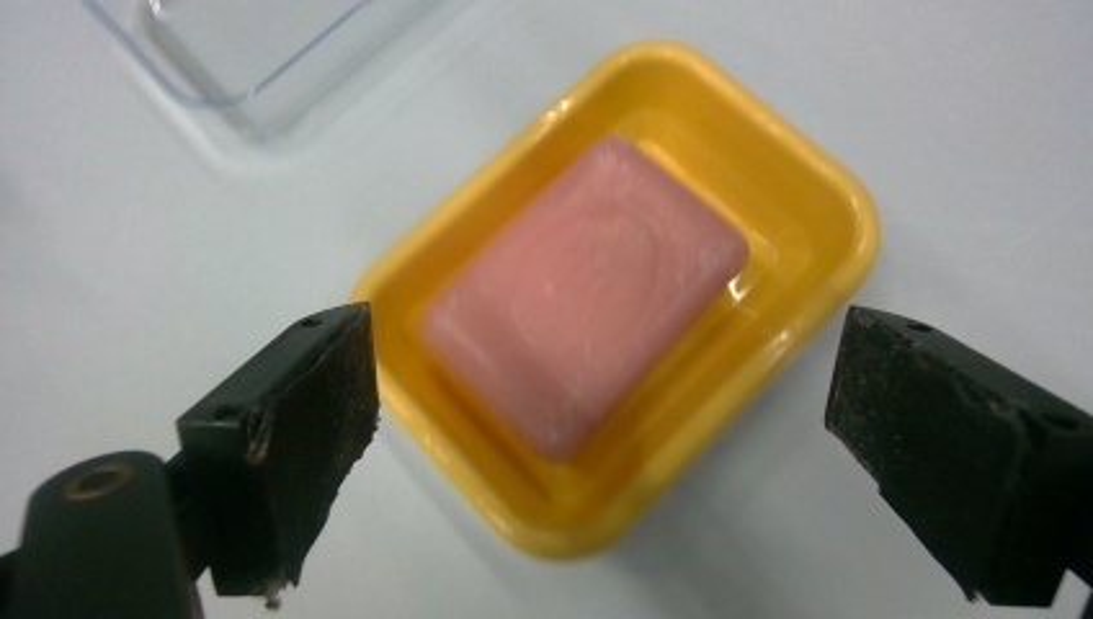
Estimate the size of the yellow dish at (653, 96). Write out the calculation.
Physical size ≈ 12.7 cm
Edge pixels: (436, 462), (778, 119)
Size in the image = sqrt((778 - 436)^2 + (462 - 119)^2) = 484 px
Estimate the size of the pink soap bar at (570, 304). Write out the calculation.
Physical size ≈ 7.3 cm
Edge pixels: (483, 398), (680, 187)
Size in the image = sqrt((680 - 483)^2 + (398 - 187)^2) = 289 px
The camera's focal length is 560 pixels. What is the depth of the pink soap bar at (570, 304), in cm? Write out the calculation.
Depth = focal length * physical size / size in the image = 560 * 7.3 / 289 = 14.1 cm
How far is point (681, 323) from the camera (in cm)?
13.8
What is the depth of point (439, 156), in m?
0.196
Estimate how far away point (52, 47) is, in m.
0.216
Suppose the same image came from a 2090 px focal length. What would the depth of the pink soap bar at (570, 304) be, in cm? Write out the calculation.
Depth = focal length * physical size / size in the image = 2090 * 7.3 / 289 = 52.8 cm
